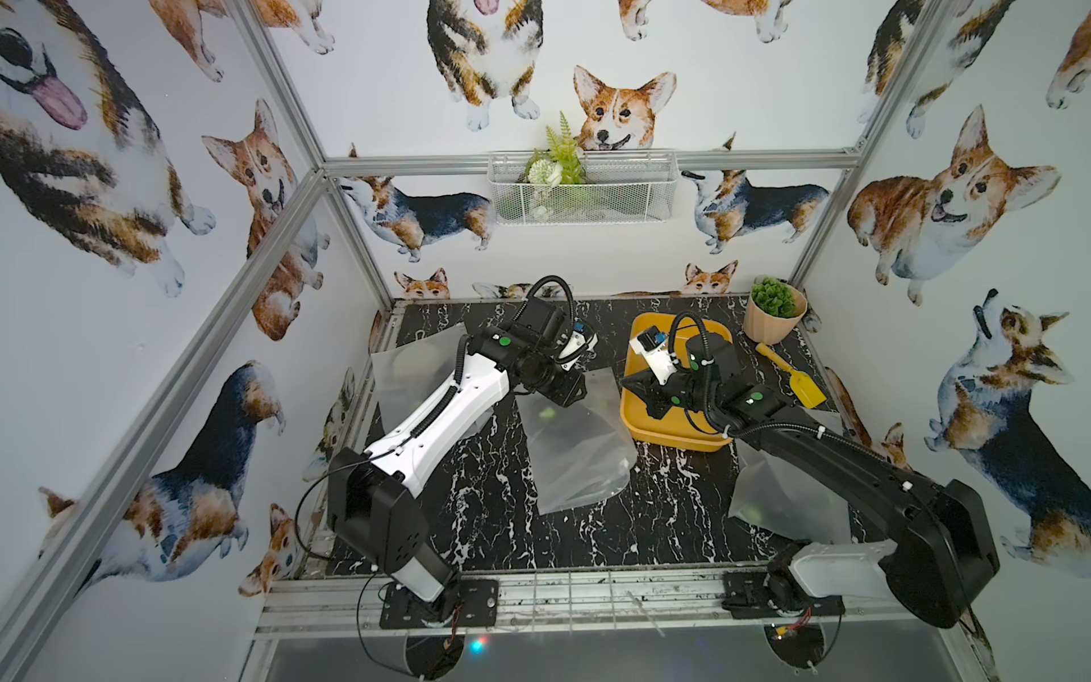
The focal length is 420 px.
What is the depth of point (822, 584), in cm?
60.7
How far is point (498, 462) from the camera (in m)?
0.927
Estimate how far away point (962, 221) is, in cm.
74.1
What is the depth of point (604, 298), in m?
1.265
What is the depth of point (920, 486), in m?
0.447
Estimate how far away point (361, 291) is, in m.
1.171
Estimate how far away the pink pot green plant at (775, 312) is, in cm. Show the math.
Actual span ≈ 17.1 cm
Edges: (766, 344), (784, 279)
Span in pixels = sqrt((784 - 766)^2 + (344 - 279)^2) = 67 px
Distance from the camera = focal length * actual span / span in pixels = 420 * 17.1 / 67 = 107.2 cm
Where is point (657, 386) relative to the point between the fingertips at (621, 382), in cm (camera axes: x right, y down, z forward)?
4.8, -0.3, -9.5
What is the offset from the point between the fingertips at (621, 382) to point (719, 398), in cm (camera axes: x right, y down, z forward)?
12.1, 0.4, -18.3
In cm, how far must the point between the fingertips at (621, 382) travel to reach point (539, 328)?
24.4
